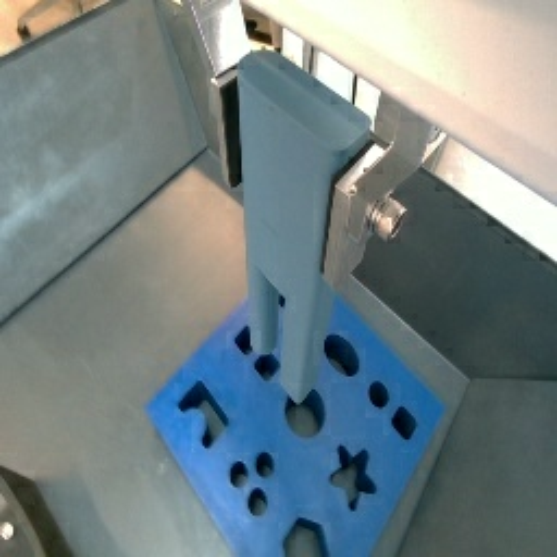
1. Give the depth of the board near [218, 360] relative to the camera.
38.1 cm
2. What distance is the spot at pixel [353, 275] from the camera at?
49.4 cm
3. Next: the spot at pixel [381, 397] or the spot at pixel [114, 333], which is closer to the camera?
The spot at pixel [381, 397]
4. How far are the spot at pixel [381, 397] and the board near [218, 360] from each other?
18.6 cm
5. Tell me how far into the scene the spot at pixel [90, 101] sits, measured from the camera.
49.3 cm
